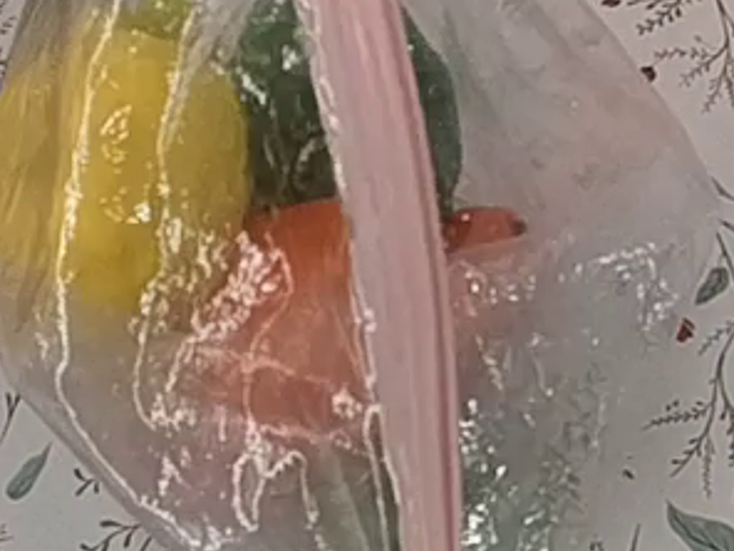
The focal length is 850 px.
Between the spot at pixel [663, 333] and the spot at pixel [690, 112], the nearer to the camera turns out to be the spot at pixel [663, 333].
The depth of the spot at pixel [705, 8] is forty-three centimetres.
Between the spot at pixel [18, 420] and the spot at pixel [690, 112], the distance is thirty-six centimetres.
